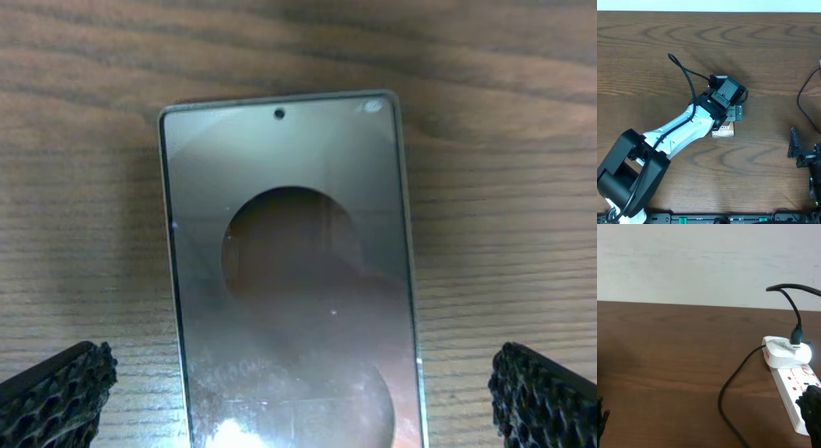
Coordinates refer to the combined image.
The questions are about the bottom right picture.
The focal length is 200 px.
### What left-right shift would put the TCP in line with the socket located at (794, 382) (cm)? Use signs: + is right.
15.0

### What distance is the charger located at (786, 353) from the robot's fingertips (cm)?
28.4

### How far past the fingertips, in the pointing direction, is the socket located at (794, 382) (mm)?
179

